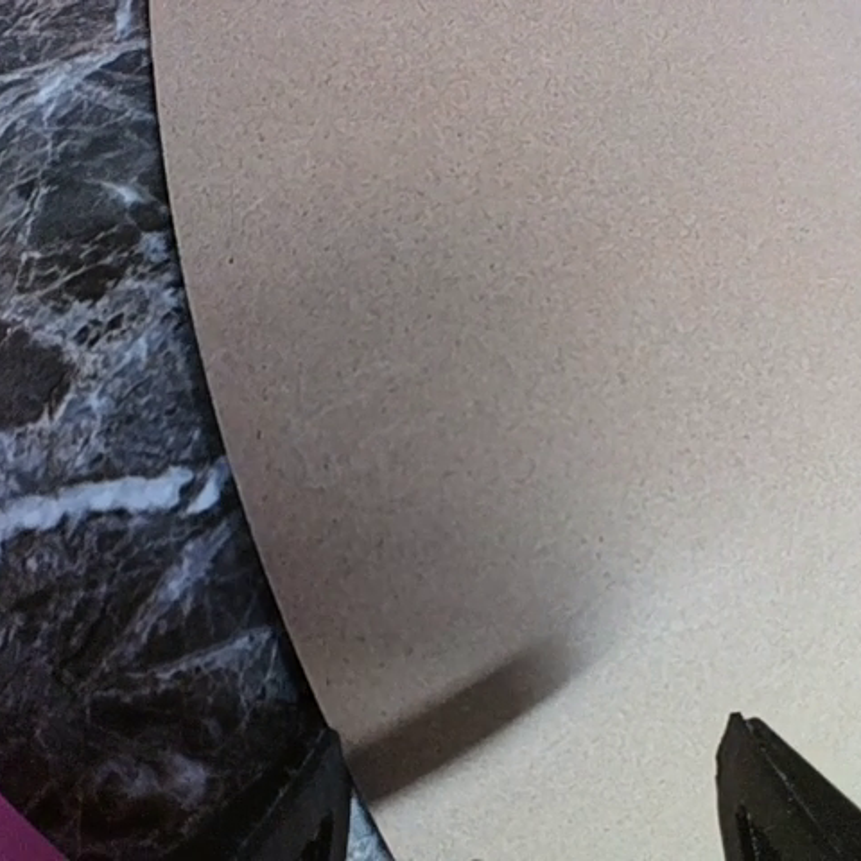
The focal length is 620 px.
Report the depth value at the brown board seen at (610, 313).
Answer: 0.124 m.
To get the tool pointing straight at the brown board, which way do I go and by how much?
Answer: 0.016 m right, then 0.059 m up.
